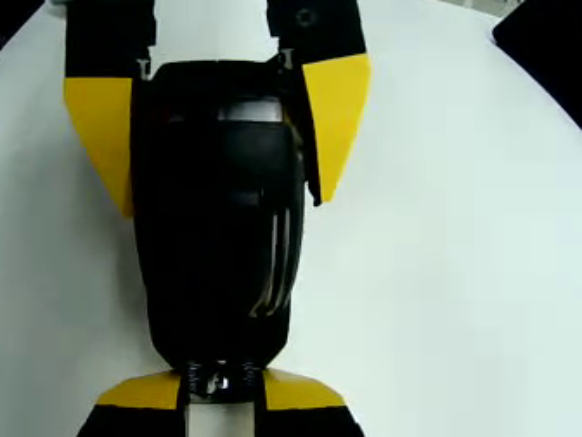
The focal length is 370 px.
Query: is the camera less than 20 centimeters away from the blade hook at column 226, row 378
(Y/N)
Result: Y
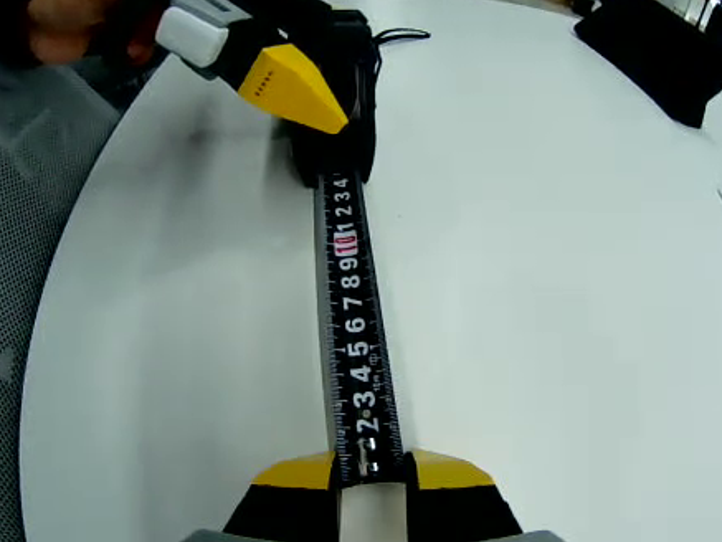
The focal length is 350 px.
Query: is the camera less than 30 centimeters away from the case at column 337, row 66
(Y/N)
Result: Y
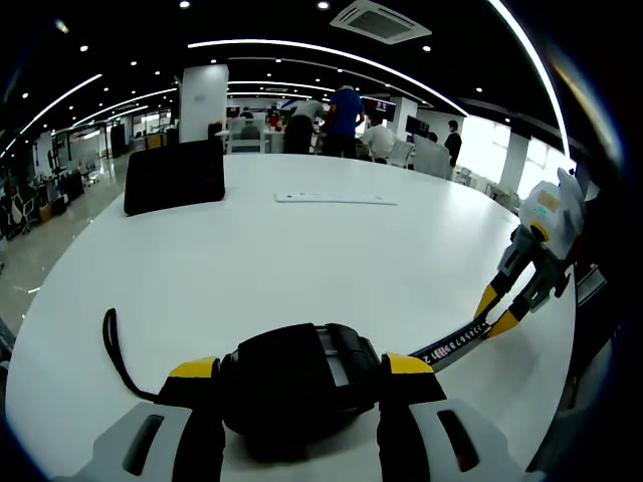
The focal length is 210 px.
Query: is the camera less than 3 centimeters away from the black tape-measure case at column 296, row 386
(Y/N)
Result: N
